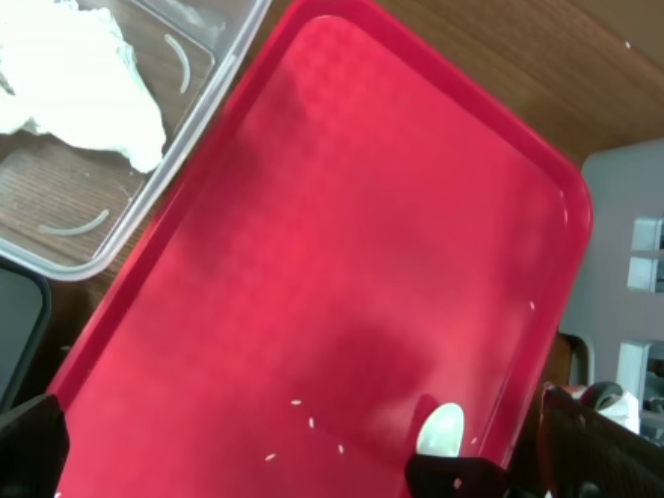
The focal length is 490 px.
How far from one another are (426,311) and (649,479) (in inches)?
11.68

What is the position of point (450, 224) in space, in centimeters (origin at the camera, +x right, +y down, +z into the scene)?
(9.0, -1.9, 37.9)

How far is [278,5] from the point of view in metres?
0.34

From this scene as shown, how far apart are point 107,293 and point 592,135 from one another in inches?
16.87

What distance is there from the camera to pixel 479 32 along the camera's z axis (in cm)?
41.4

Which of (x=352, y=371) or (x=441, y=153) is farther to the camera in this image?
(x=441, y=153)

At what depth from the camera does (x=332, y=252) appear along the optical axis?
0.34m

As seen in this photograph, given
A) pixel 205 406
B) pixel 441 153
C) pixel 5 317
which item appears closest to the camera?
pixel 5 317

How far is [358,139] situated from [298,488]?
24.0 centimetres

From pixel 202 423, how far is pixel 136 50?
23.4 centimetres

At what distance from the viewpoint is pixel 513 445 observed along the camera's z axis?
0.38m

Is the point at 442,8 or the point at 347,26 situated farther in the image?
the point at 442,8

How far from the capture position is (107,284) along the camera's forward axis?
11.09 inches

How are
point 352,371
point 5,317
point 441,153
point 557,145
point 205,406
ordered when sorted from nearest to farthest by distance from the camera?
point 5,317, point 205,406, point 352,371, point 441,153, point 557,145

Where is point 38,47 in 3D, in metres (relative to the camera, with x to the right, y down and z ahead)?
(-0.154, -0.106, 0.247)

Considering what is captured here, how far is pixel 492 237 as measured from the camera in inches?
15.53

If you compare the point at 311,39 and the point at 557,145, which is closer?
the point at 311,39

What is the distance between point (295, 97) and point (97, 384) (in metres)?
0.22

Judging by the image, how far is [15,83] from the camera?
0.24 m

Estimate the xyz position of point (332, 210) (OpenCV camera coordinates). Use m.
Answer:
(0.000, -0.027, 0.342)

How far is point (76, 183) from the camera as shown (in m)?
0.28

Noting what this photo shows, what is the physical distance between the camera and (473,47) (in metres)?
0.41

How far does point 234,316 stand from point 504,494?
177 mm
